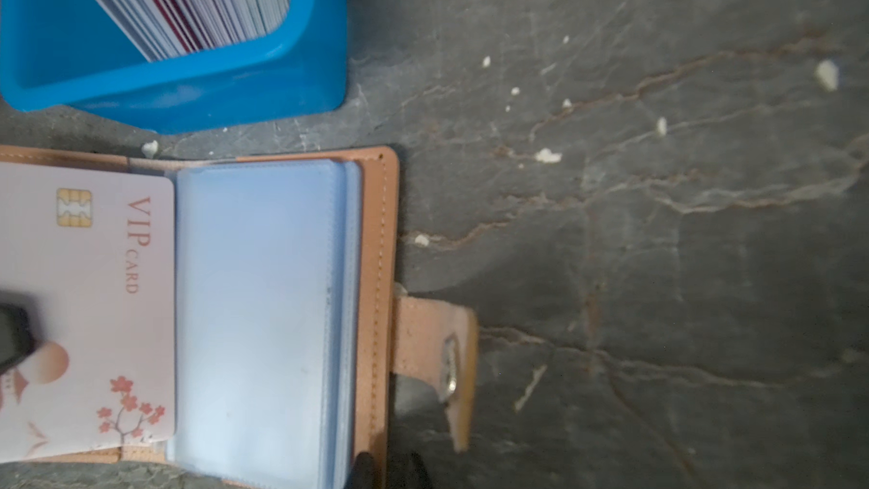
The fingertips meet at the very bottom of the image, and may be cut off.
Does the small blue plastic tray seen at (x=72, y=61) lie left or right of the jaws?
left

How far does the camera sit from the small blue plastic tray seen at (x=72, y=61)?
3.9 inches

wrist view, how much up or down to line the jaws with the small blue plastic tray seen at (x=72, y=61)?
up by 3.9 inches

